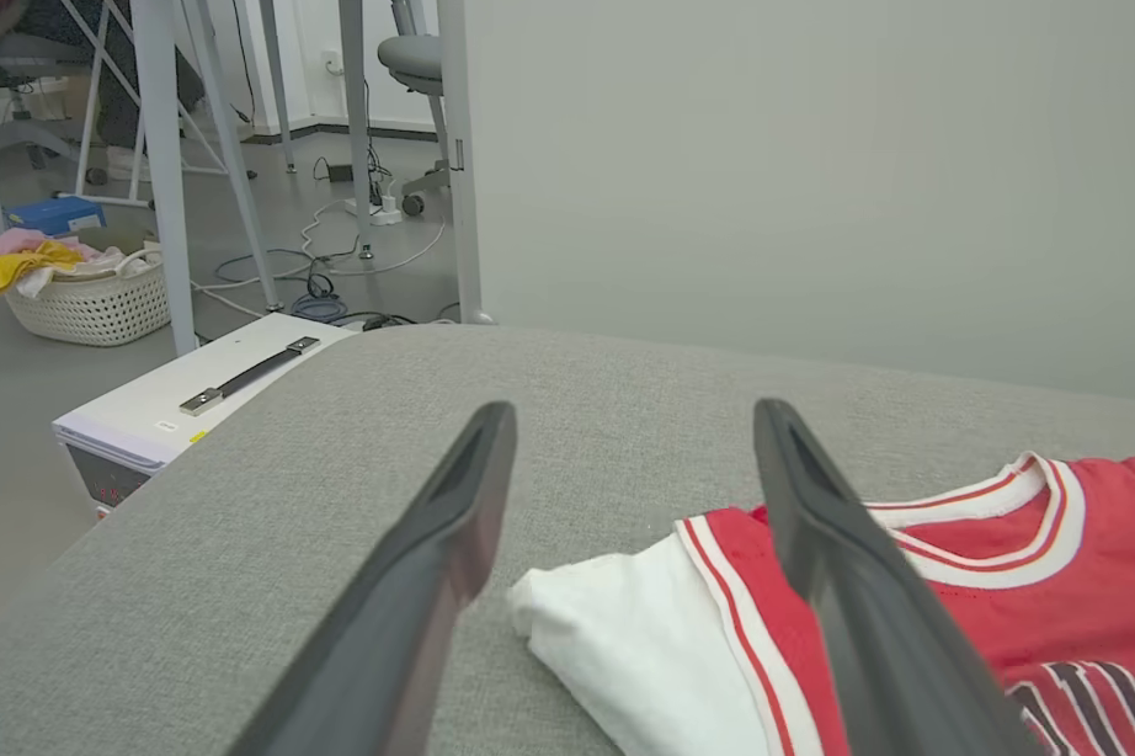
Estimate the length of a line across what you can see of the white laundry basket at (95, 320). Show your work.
Actual size ~ 12.9 cm
Edge pixels: (82, 278), (103, 345)
Size in the image = sqrt((103 - 82)**2 + (345 - 278)**2) = 70 px
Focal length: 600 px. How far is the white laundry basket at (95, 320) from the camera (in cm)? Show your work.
Depth = focal length * actual size / size in the image = 600 * 12.9 / 70 = 110.6 cm
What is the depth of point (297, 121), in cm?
292.8
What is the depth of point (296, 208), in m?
1.964
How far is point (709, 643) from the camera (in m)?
0.225
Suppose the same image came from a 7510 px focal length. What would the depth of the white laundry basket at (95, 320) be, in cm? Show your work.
Depth = focal length * actual size / size in the image = 7510 * 12.9 / 70 = 1384.0 cm
